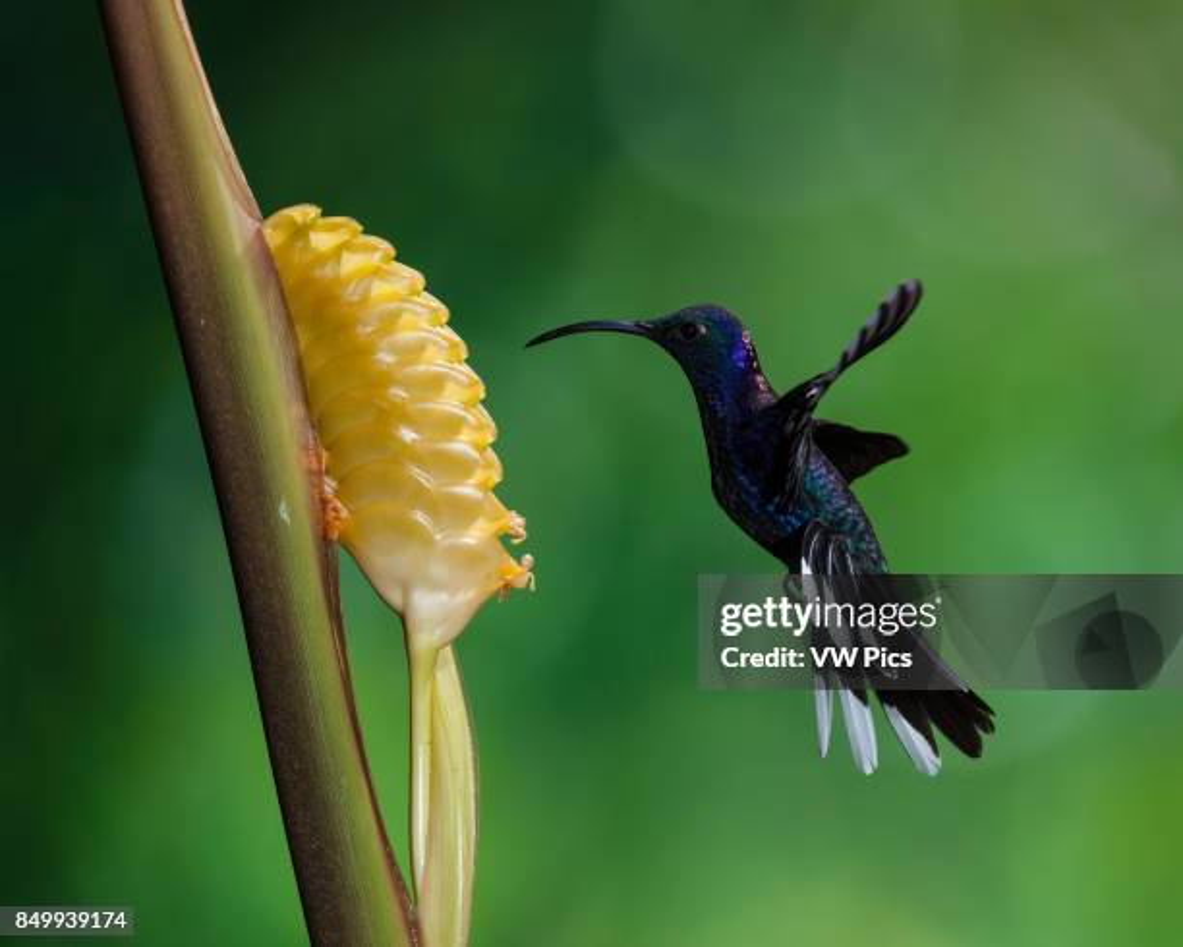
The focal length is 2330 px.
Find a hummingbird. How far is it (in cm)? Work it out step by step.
Pixel: (808, 505)
Edge pixels: (708, 304), (940, 764)
Apparent span = √((940 - 708)² + (764 - 304)²) = 515 px
Real span ≈ 12.6 cm
Depth = focal length · real span / apparent span = 2330 · 12.6 / 515 = 57.0 cm
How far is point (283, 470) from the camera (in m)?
0.398
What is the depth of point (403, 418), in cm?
42.7
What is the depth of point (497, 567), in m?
0.435
